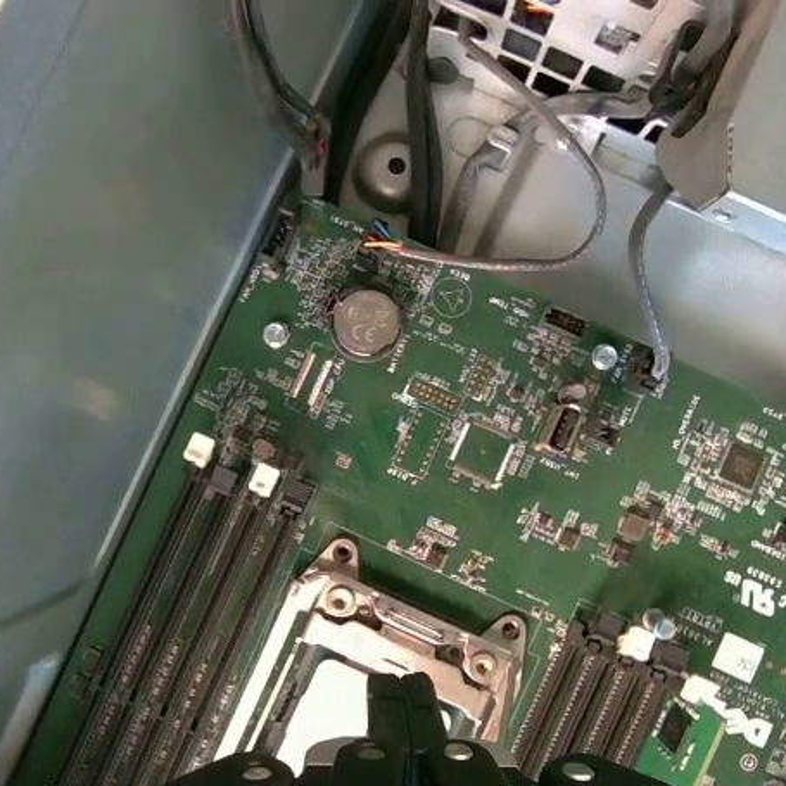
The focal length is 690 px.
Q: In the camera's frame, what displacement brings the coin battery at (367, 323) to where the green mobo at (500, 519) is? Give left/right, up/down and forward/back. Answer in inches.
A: 1.6 right, then 2.3 down, then 0.2 forward
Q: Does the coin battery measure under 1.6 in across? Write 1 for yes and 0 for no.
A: 1
